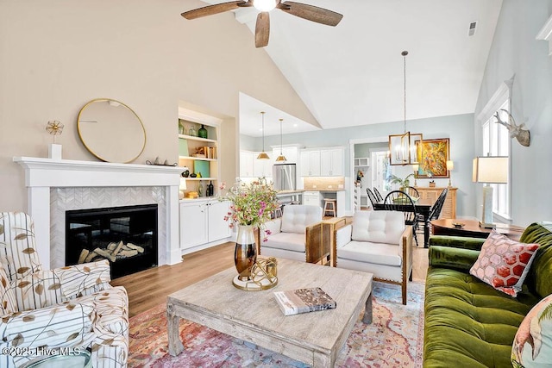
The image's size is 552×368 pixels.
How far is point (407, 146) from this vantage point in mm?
4828

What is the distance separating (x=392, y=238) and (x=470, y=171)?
5268 millimetres

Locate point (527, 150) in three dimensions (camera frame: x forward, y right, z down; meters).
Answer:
(3.03, 2.77, -0.37)

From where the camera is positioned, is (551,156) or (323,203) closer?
(551,156)

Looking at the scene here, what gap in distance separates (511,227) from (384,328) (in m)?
1.88

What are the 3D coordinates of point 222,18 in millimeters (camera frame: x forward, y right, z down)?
(4668, -916, -2813)

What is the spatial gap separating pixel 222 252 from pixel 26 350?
3356mm

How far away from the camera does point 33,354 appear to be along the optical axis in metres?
1.12

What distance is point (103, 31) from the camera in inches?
123

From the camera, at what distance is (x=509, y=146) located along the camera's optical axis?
372 centimetres

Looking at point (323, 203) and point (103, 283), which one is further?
point (323, 203)

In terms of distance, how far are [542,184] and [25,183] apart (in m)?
4.92

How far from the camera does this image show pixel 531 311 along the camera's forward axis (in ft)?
3.49

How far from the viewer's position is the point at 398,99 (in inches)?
261

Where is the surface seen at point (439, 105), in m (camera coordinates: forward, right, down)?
(6.65, 3.95, -1.90)

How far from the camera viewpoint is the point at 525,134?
114 inches

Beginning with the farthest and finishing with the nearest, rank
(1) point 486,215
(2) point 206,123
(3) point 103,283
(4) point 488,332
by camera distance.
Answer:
(2) point 206,123 > (1) point 486,215 > (3) point 103,283 > (4) point 488,332

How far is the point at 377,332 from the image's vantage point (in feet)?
6.79

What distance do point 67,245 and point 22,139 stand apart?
3.69ft

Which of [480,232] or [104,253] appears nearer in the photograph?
[480,232]

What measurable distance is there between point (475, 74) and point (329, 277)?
588 cm

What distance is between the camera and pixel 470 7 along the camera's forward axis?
4.21 metres

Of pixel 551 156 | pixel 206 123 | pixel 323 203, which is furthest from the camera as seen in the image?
pixel 323 203
